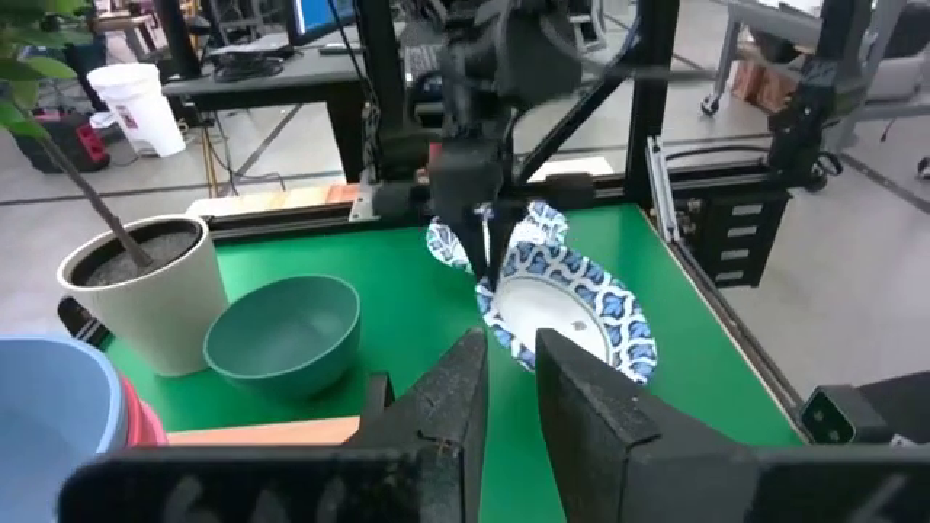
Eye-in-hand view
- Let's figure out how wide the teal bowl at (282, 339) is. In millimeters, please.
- The teal bowl at (282, 339): about 151 mm.
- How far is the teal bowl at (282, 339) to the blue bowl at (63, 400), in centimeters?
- I'd say 32.0 cm.
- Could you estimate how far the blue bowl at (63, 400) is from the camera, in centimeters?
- The depth is 19.3 cm.
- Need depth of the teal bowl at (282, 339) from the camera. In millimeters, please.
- 510 mm or so.
